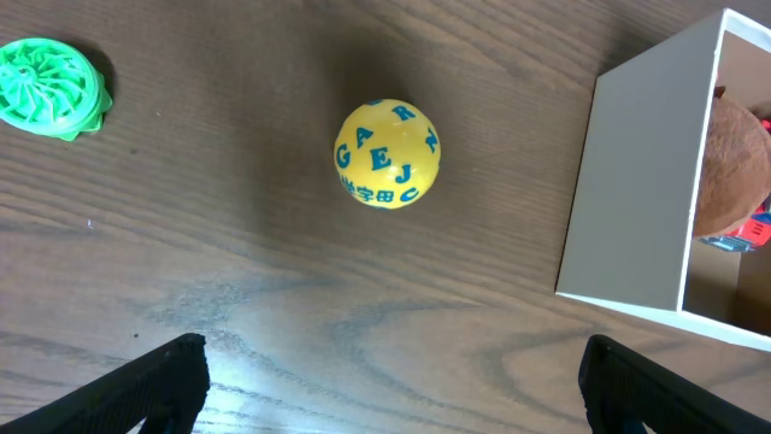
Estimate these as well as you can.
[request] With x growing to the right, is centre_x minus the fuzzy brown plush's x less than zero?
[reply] Yes
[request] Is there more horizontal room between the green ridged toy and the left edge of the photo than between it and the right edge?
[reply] No
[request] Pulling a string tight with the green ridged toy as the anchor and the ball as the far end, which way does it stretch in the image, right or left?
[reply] Right
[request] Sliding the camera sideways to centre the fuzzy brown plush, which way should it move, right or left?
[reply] Right
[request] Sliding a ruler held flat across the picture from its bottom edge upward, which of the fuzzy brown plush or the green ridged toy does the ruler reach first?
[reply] The fuzzy brown plush
